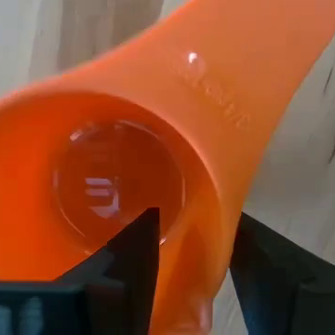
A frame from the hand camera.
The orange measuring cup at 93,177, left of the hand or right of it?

left

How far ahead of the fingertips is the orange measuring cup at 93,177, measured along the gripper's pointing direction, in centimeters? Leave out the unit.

1.6

